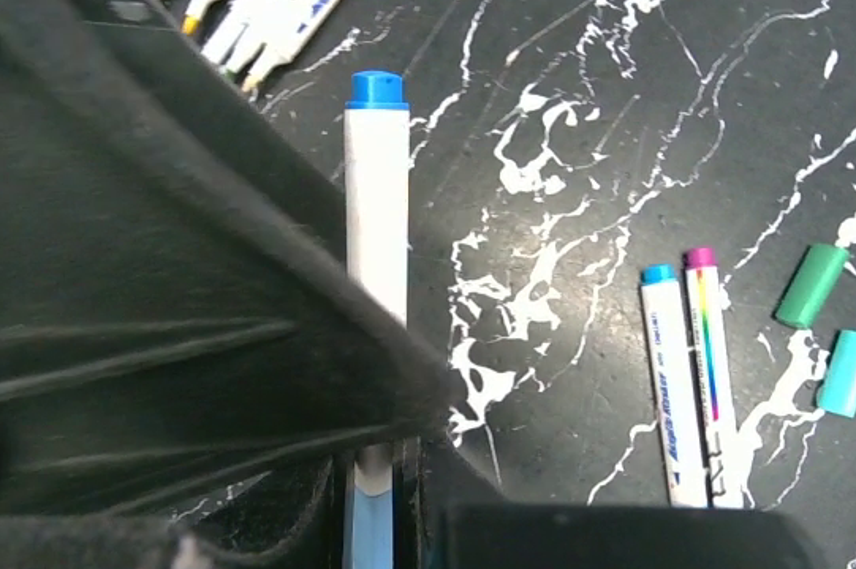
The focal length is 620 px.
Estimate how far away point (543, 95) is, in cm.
24.2
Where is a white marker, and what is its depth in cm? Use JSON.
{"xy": [662, 293], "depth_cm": 22.7}
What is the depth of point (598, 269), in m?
0.24
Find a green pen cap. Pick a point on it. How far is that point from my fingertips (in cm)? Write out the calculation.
Where the fingertips would meet: at (381, 412), depth ≈ 14.9 cm
Green pen cap: at (814, 282), depth ≈ 22.0 cm
Forward = object depth − fingertip depth = 22.0 − 14.9 = 7.1 cm
Right of the fingertips ≈ 15.0 cm
Down from the fingertips ≈ -3.8 cm
Distance = √(forward² + right² + down²) = √(7.1² + 15.0² + (-3.8)²) = 17.0 cm
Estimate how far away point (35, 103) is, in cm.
6.7
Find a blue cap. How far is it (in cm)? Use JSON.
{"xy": [855, 351], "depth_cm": 21.8}
